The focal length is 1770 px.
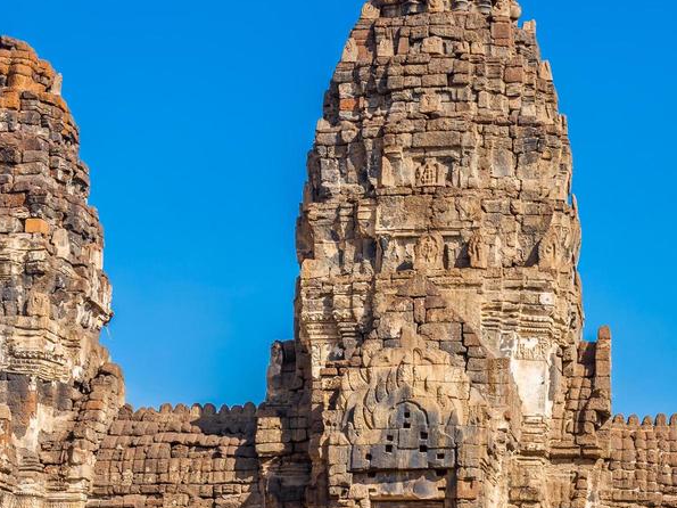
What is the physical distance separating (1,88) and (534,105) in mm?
8800

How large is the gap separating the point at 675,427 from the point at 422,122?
618 centimetres

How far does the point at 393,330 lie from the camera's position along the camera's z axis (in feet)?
82.2

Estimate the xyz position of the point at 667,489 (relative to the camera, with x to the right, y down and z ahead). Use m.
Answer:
(4.98, 3.56, 26.45)

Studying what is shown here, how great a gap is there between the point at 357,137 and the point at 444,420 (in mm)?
6053

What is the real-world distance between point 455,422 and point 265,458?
13.6 ft

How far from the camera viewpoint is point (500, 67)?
28.4 meters

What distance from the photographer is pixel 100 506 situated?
2755cm

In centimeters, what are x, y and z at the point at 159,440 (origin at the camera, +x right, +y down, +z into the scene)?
(-279, 292, 2791)

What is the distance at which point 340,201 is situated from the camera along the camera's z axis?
28057mm

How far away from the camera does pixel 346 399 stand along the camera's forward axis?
24536 mm

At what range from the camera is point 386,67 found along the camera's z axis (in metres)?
28.6

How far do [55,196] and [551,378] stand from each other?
8.70 meters

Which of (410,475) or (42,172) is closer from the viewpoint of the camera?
(410,475)

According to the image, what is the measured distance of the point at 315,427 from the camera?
26.3 m

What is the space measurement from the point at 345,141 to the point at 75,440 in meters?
6.30

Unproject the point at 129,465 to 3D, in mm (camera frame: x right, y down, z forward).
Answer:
(-3239, 3279, 27667)

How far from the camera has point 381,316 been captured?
25.6 meters

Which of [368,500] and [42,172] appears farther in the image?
[42,172]

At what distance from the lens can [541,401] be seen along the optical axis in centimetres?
2650
